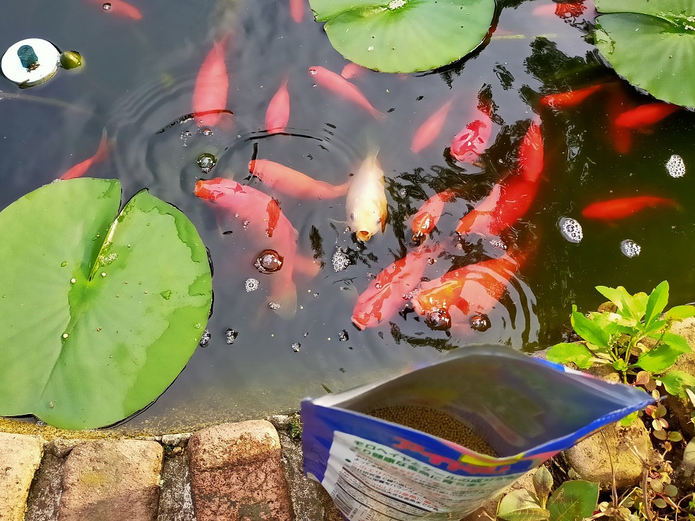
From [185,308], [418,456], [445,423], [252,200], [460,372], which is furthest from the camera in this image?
[252,200]

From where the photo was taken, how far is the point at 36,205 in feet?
6.24

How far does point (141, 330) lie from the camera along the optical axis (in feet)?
5.79

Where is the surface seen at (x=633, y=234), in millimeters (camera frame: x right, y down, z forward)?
(1200, -111, 2191)

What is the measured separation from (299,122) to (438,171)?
25.6 inches

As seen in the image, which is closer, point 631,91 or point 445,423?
point 445,423

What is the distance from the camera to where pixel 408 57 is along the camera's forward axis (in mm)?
2287

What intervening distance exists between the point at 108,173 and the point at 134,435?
1084mm

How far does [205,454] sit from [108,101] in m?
1.64

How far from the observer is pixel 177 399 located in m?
1.89

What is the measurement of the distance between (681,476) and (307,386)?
123cm

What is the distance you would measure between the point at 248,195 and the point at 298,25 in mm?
943

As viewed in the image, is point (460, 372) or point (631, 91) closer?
point (460, 372)

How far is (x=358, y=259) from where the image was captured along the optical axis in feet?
7.01

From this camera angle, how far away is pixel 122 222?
6.23ft

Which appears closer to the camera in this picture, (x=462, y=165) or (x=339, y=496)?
(x=339, y=496)

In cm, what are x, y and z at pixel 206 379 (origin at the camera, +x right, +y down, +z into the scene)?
(-50, 43, 193)

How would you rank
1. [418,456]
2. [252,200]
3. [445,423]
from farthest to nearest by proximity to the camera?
[252,200] > [445,423] > [418,456]

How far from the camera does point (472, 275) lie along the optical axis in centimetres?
204

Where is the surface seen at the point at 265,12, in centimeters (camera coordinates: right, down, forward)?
(-38, -117, 253)

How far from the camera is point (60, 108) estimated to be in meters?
2.37

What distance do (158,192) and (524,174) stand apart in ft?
5.05

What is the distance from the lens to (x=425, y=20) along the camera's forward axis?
7.58 feet
